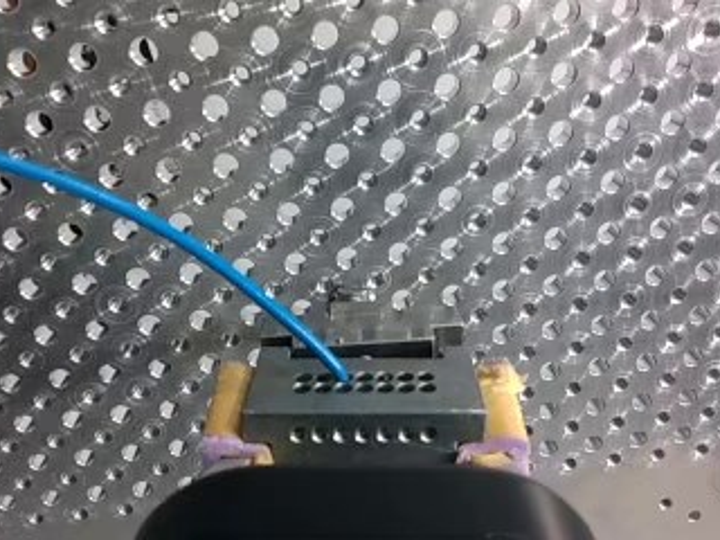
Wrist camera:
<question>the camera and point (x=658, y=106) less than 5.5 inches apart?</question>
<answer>Nope</answer>
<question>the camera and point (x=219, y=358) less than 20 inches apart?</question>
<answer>Yep</answer>
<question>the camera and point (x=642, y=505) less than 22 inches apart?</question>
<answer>Yep</answer>
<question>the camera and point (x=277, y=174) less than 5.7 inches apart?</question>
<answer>Nope</answer>
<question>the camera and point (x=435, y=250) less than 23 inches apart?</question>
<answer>Yep</answer>
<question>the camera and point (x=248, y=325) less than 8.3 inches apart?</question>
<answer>Nope</answer>
